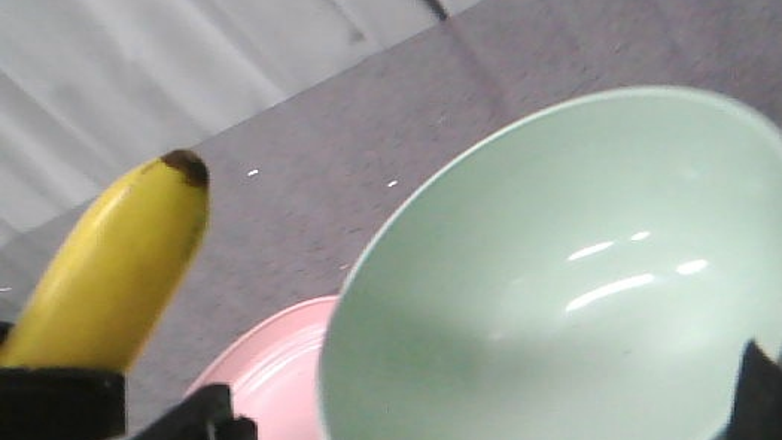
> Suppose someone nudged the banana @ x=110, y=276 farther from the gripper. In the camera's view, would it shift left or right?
left
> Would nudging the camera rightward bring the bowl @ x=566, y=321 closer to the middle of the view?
yes
